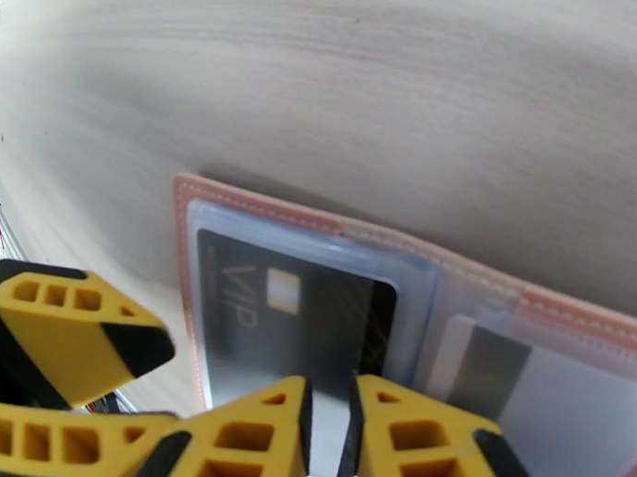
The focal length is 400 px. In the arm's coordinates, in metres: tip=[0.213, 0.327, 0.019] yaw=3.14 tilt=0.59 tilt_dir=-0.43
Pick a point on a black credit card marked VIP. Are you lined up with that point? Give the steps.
Black credit card marked VIP: at (322, 322)
Going straight down, the gripper lands at: (350, 391)
Gap right in the image ≈ -0.008 m
Gap up in the image ≈ 0.019 m
Image right, in the arm's axes = (cos(yaw), sin(yaw)) = (cos(3.14), sin(3.14)) = (-1.000, 0.002)
Image up, in the arm's axes = (-sin(yaw), cos(yaw)) = (-0.002, -1.000)
Move = gap right × image right + gap up × image up = -0.008 × (-1.000, 0.002) + 0.019 × (-0.002, -1.000) = (0.008, -0.019) m
Goal = tip + move = (0.213, 0.327) + (0.008, -0.019) = (0.221, 0.308) m
Length of the move = √(0.008² + (-0.019)²) = 0.021 m
Lined up (within 0.02 m)? 0.021 ≥ 0.02, so no
